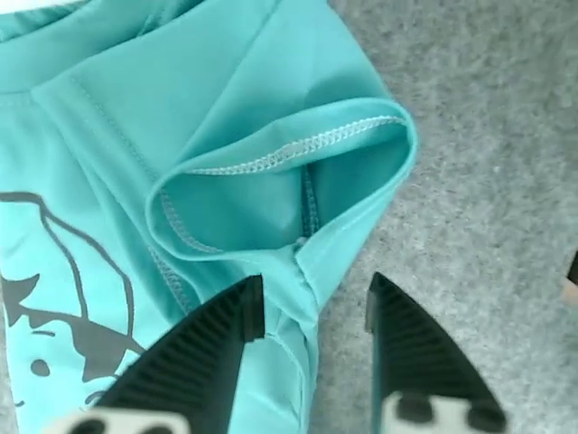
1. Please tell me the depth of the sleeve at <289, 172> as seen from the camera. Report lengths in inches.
5.8 in.
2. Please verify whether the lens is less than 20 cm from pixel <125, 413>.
Yes.
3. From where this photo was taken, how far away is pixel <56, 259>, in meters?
0.175 m.
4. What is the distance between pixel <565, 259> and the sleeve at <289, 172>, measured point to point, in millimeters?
127 mm.
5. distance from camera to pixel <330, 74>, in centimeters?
14.3 cm.
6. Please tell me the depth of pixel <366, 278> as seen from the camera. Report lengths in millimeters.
184 mm.
